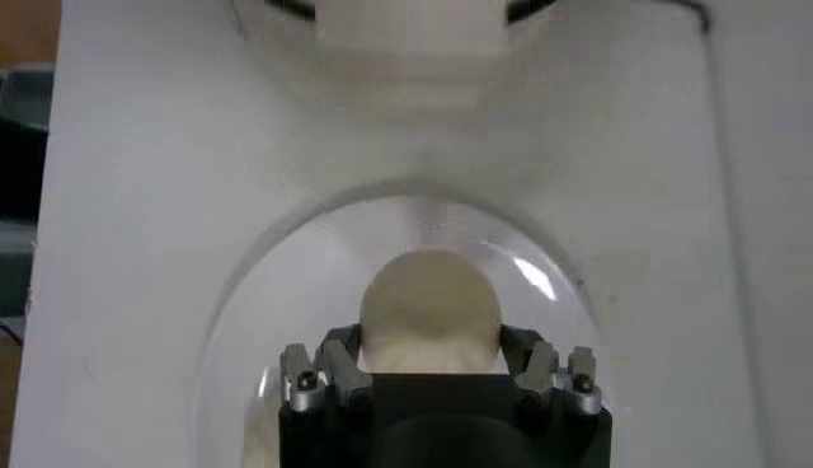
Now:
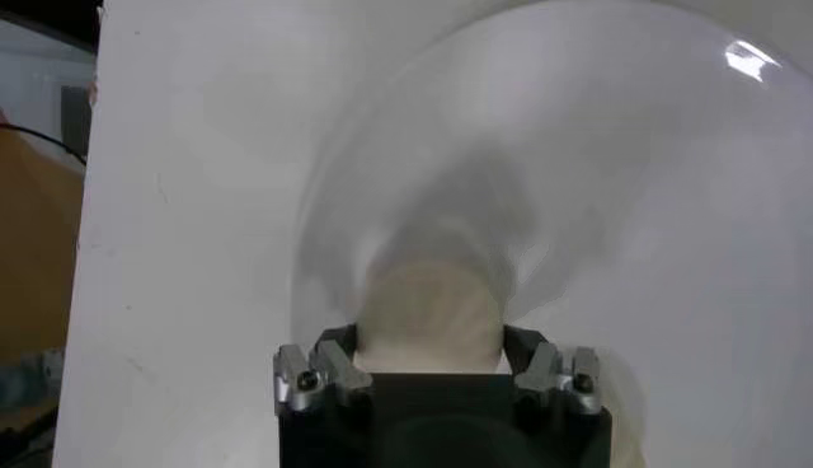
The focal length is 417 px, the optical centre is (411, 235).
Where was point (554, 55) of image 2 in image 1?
[358, 234]
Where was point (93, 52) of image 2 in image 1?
[12, 222]
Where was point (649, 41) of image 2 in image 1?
[415, 218]
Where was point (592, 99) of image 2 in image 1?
[390, 256]
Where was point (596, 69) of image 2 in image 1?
[387, 238]
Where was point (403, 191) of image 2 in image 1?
[272, 338]
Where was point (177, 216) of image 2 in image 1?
[102, 385]
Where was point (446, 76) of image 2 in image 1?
[289, 258]
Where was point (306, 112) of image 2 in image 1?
[198, 291]
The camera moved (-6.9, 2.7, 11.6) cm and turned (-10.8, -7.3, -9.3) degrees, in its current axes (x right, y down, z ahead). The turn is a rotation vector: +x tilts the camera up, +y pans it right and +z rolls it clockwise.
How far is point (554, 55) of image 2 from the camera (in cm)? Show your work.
In image 1: (358, 234)
Lens distortion: small
Without the rotation = (358, 234) rotated by (10.8, 7.3, 9.3) degrees = (418, 151)
Disparity in x = 418 - 554 = -136 px
Pixels from centre = 418 - 411 = 7 px
Depth = (focal length * move right - pixels from centre * move ahead) / disparity = (417 * (-6.9) - 7 * 11.6) / (-136) = (-2877.3 - 81.2) / (-136) = -2958.5 / (-136) = 21.8 cm
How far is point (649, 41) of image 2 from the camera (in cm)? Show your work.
In image 1: (415, 218)
Lens distortion: small
Without the rotation = (415, 218) rotated by (10.8, 7.3, 9.3) degrees = (479, 143)
Disparity in x = 479 - 649 = -170 px
Pixels from centre = 479 - 411 = 68 px
Depth = (focal length * move right - pixels from centre * move ahead) / disparity = (417 * (-6.9) - 68 * 11.6) / (-170) = (-2877.3 - 788.8) / (-170) = -3666.1 / (-170) = 21.6 cm
